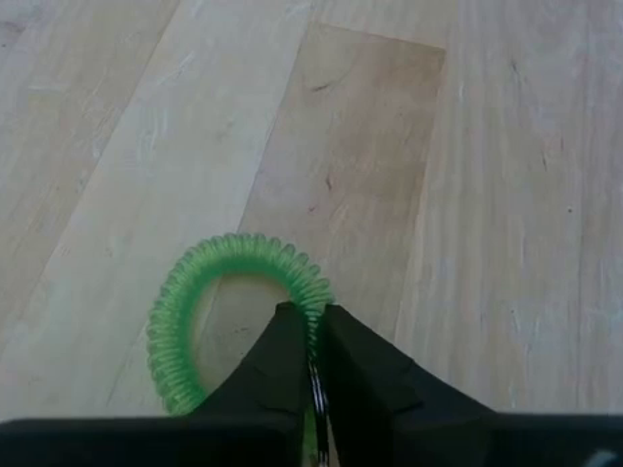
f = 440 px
the green spring keychain seen at (218, 302) alignment move from the gripper's centerline - Left by 0.9 inches; up by 0.1 inches.
the green spring keychain seen at (218, 302) observed depth - 4.6 inches.
